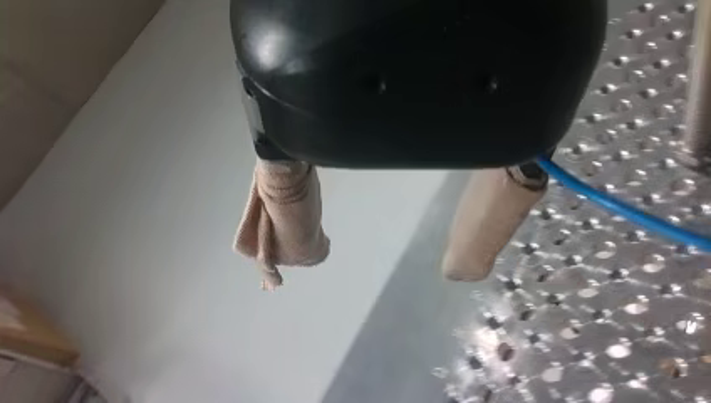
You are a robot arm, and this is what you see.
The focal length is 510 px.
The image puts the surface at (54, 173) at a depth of 1.84 m.
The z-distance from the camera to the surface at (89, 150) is 1.82 m.
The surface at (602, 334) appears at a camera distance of 0.21 m.
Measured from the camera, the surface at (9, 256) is 1.68 m away.
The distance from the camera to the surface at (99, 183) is 1.68 m.
